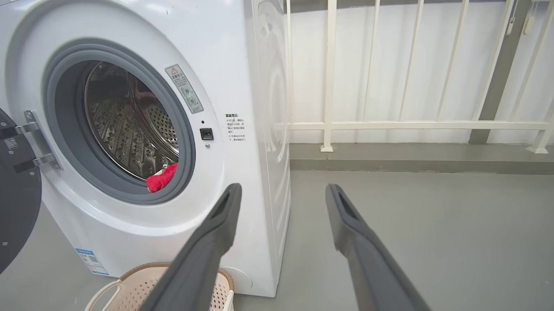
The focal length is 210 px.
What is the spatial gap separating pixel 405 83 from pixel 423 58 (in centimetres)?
14.3

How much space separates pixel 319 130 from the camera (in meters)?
1.335

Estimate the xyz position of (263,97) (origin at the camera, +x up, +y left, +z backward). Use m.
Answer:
(0.138, 0.023, -0.388)

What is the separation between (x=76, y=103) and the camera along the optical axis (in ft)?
1.543

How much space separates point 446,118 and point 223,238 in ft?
5.094

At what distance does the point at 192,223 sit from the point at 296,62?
3.469 feet

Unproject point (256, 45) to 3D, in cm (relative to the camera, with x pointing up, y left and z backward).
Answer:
(19.8, 3.1, -32.6)

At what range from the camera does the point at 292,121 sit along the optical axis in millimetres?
1305

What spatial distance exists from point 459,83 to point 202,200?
1443 millimetres

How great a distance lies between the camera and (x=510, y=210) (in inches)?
32.33

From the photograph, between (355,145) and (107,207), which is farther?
(355,145)

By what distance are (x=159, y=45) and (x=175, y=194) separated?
11.44 inches

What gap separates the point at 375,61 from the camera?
3.702ft

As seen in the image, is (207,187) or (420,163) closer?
(207,187)

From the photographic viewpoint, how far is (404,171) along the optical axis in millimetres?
1160

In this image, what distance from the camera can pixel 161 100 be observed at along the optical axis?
370 millimetres

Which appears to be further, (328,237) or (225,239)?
(328,237)

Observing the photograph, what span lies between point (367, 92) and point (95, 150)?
122.5 cm

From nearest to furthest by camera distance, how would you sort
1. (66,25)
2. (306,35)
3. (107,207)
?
(66,25) → (107,207) → (306,35)

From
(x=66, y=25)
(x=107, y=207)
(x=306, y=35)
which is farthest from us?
(x=306, y=35)

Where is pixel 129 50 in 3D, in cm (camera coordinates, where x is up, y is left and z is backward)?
(20.3, 24.2, -34.3)

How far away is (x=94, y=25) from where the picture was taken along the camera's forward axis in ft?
1.087

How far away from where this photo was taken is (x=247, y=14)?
0.293 metres
